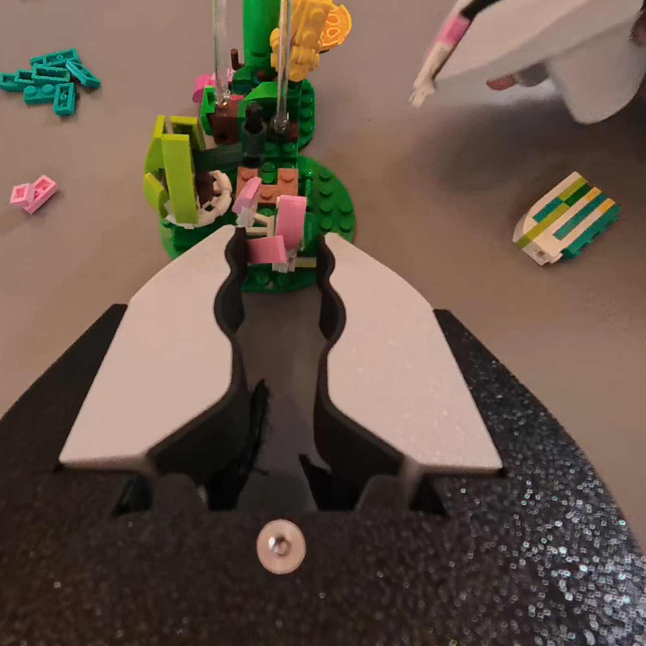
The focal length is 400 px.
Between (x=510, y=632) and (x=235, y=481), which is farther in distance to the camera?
(x=235, y=481)

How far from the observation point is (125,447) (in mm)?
64

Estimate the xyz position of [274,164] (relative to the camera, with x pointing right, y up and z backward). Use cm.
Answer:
(-2.0, 6.1, -14.4)

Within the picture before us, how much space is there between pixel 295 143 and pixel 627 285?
0.142 metres

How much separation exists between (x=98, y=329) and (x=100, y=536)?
0.045 meters

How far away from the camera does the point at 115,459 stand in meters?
0.063

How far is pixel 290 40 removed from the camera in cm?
12.4

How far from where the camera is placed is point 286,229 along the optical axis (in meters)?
0.124

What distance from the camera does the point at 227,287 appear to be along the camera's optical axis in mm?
98

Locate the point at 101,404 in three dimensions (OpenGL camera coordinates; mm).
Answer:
(-40, -14, -69)

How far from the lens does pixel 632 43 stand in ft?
0.436

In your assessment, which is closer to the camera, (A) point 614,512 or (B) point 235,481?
(A) point 614,512

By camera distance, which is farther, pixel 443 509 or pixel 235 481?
pixel 235 481

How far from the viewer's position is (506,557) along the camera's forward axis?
0.056 m

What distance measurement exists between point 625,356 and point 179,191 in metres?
0.170

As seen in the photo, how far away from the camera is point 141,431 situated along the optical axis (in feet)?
0.219

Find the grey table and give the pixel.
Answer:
(509,316)

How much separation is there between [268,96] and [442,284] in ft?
0.321
